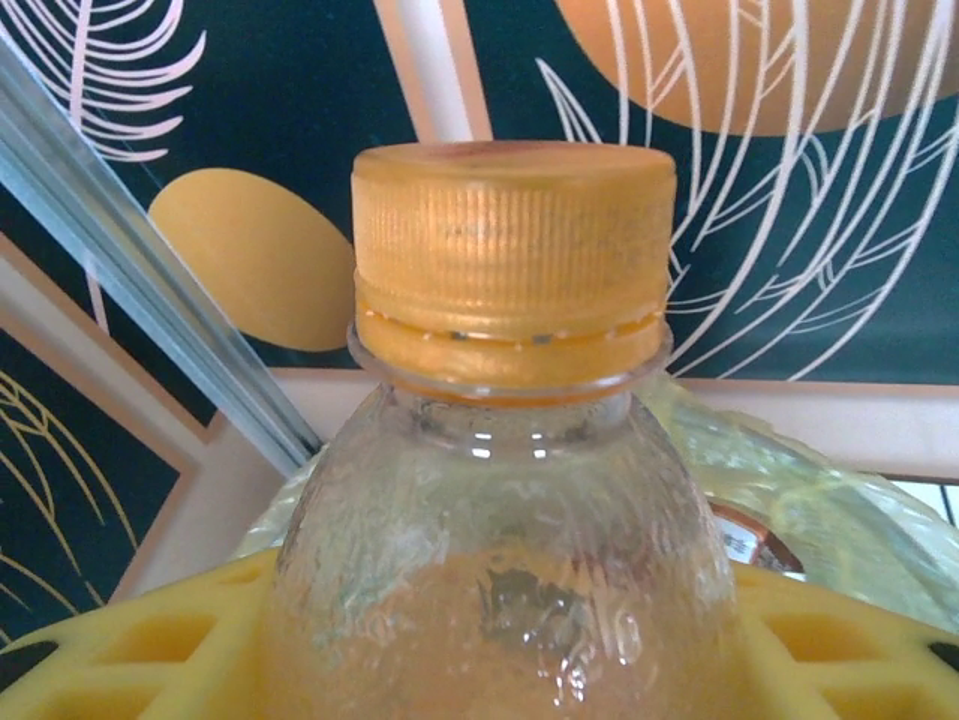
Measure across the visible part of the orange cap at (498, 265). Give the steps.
Real size ≈ 3.8 cm
Edge pixels: (357, 265), (666, 265)
Size in pixels = 666 − 357 = 309 px
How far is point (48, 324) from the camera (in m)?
0.38
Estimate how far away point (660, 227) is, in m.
0.07
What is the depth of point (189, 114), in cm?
33.8
